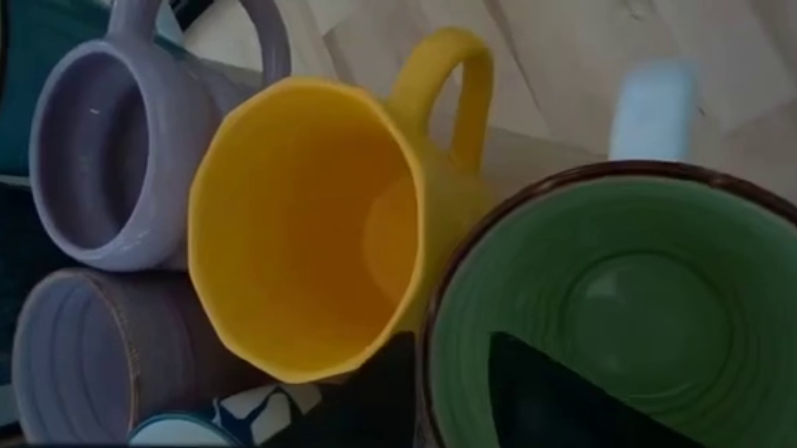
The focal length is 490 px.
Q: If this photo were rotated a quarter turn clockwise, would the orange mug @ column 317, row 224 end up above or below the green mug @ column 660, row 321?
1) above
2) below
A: 1
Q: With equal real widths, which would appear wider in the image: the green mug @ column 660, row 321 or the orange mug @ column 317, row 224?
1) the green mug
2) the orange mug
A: 1
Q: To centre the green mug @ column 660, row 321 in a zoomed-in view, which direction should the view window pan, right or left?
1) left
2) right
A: 2
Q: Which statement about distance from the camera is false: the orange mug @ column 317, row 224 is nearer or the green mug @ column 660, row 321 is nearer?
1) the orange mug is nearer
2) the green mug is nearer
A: 1
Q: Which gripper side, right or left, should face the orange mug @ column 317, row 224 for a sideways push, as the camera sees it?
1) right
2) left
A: 2
